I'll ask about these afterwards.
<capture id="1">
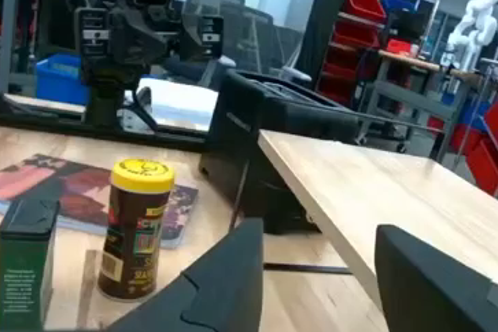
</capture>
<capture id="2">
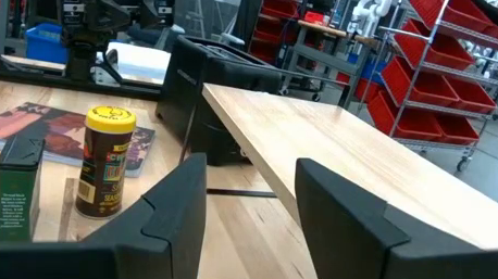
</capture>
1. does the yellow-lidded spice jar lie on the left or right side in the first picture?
Left.
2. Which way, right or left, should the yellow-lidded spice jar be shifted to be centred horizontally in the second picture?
Right.
